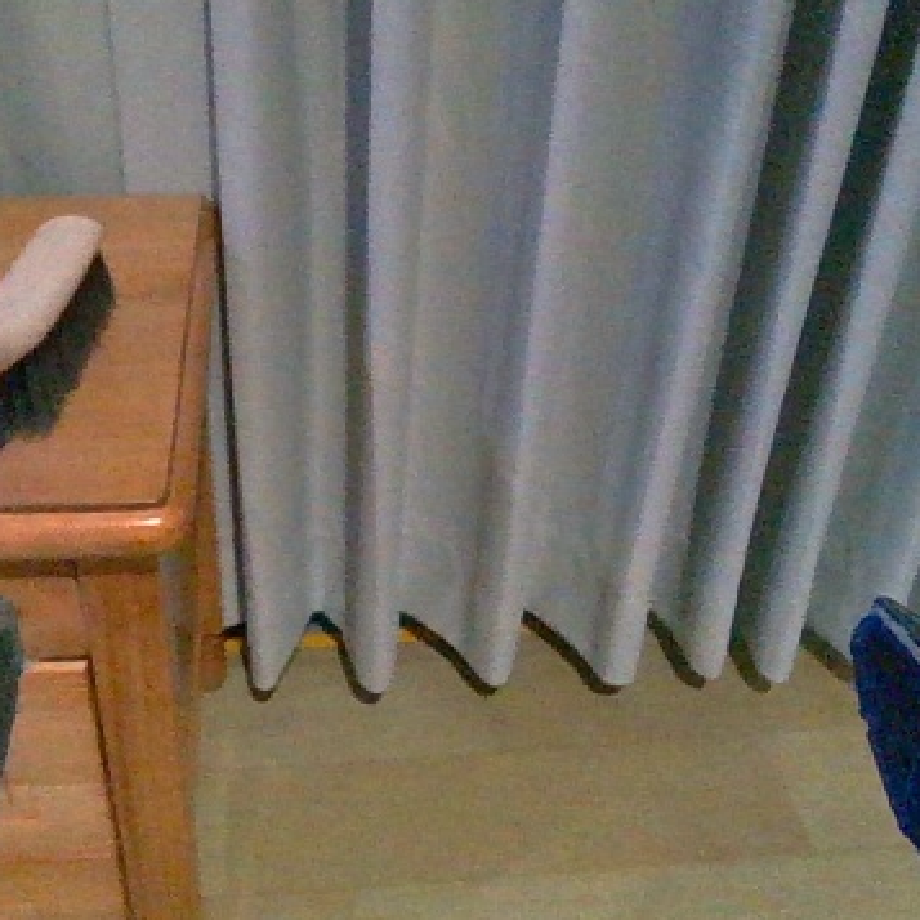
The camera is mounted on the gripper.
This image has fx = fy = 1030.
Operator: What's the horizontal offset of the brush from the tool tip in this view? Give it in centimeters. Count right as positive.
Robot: -15.7
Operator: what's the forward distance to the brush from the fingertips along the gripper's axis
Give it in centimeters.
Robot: 34.9
